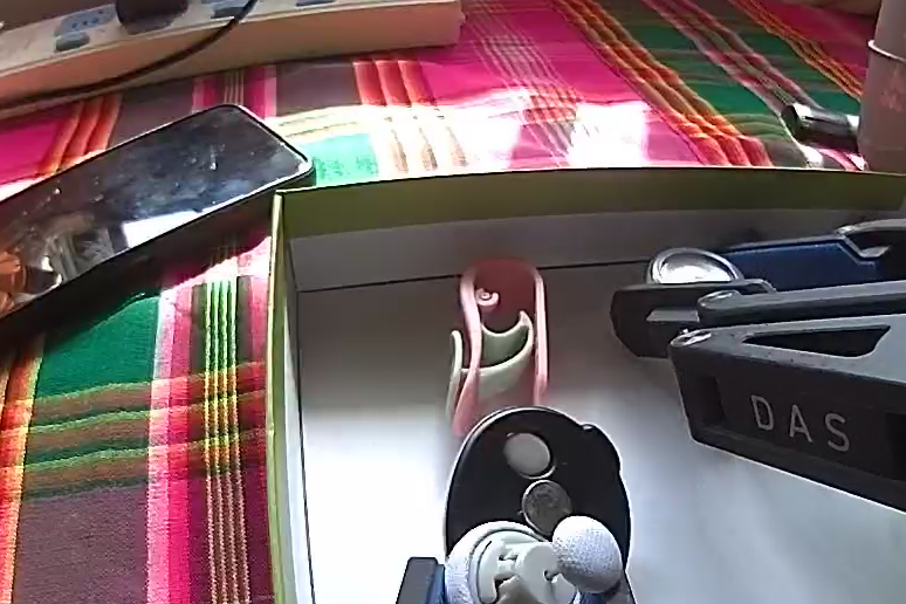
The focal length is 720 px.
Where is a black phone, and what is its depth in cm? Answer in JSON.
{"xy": [77, 235], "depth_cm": 19.7}
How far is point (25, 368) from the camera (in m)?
0.173
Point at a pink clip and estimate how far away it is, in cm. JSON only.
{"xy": [500, 352], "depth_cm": 17.1}
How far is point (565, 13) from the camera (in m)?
0.374
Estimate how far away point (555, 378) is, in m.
0.185
